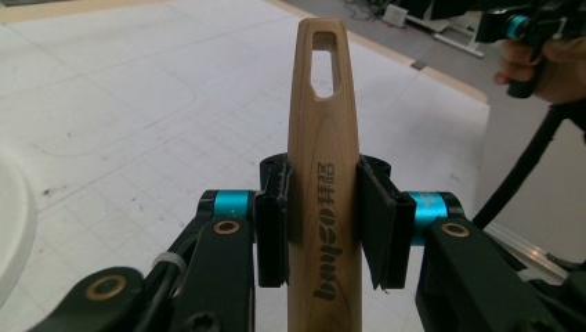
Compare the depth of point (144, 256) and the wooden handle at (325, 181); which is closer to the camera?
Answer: The wooden handle at (325, 181) is the nearer one.
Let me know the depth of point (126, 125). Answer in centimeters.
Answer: 25.4cm.
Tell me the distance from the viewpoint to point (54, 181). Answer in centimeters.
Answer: 20.1cm, roughly.
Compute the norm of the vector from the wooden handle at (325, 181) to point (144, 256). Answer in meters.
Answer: Looks like 0.148m.
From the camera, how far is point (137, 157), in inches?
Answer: I'd say 9.1in.
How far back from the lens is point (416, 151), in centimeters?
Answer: 32.5cm.
